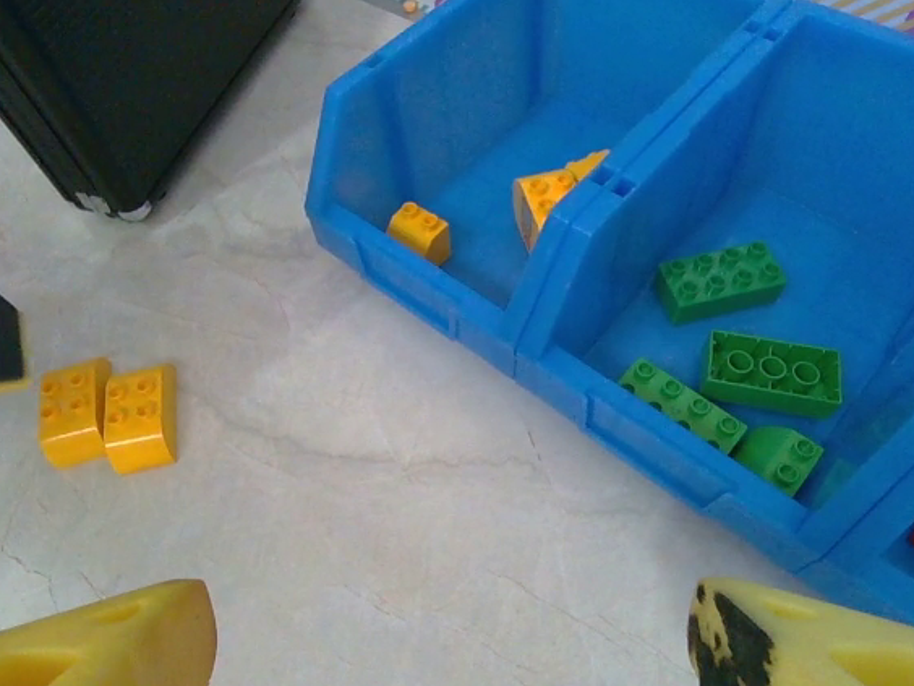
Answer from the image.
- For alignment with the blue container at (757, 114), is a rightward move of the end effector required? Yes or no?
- Yes
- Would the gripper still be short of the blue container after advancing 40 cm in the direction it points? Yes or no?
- No
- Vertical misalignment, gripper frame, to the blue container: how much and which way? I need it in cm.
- 4.5 cm up
